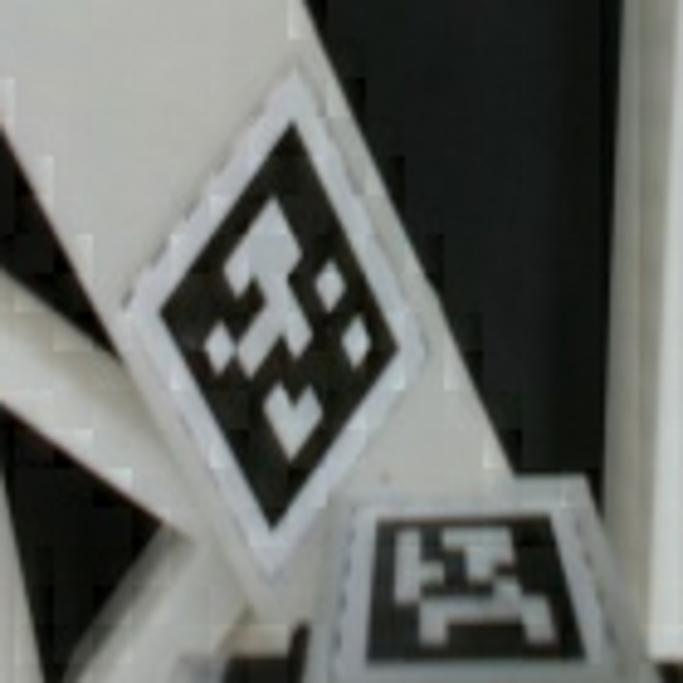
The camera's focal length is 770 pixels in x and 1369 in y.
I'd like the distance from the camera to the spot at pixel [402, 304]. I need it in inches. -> Depth: 3.6 in.
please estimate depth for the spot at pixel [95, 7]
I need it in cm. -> That's 8.8 cm.
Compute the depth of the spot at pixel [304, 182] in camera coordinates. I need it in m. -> 0.090 m from the camera.
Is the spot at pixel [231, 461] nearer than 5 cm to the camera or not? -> no
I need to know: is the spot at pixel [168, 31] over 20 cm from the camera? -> no
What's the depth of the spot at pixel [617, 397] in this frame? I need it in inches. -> It's roughly 7.4 in from the lens.
